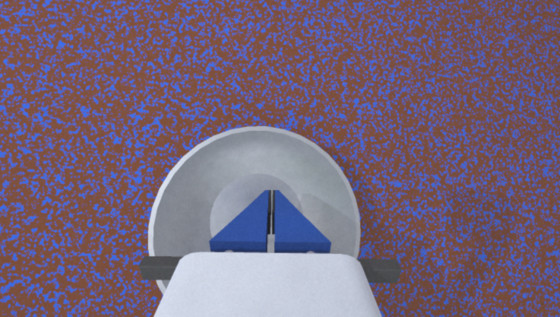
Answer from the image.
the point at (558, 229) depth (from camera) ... 225 mm
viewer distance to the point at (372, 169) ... 203 mm
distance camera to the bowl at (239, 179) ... 182 mm
